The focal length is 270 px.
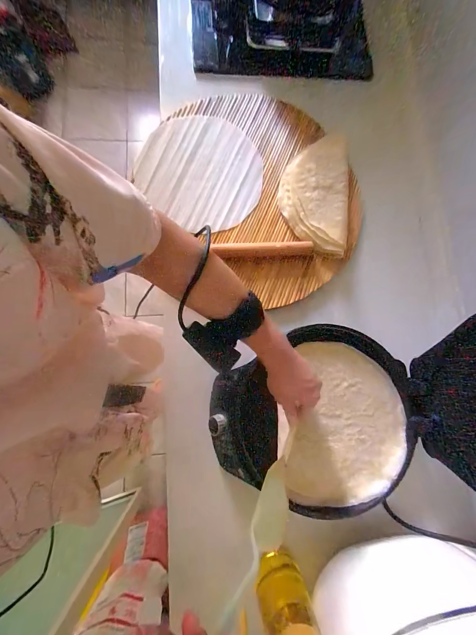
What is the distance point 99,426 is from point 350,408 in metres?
0.385

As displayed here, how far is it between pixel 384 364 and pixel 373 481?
0.186 metres

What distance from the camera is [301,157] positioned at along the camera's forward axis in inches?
21.25

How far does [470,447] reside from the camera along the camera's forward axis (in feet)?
1.281

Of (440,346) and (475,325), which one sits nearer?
(475,325)

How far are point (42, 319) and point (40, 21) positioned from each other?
1.638 metres

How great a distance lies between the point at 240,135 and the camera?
0.555 m

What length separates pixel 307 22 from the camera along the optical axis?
54.3 cm

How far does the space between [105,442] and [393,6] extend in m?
0.973

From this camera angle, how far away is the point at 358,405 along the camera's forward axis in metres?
0.456

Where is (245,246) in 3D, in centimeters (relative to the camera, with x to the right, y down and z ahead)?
(1.4, -13.0, 49.7)

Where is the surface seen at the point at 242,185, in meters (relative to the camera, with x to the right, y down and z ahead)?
(0.010, -0.266, 0.542)

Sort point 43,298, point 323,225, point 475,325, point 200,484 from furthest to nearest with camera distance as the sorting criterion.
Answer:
point 200,484
point 323,225
point 475,325
point 43,298

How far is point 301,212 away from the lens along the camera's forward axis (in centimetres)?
51.9

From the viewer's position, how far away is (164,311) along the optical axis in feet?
4.038

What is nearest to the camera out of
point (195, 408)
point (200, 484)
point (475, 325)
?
point (475, 325)

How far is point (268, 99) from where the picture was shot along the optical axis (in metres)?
0.567

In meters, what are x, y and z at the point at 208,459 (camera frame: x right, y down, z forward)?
(-0.064, 0.317, 0.619)

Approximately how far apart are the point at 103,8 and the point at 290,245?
1.421 m

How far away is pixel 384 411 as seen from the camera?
17.88 inches

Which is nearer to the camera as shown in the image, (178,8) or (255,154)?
(255,154)

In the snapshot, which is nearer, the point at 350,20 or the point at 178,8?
the point at 350,20

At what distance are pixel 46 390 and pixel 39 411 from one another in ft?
0.058
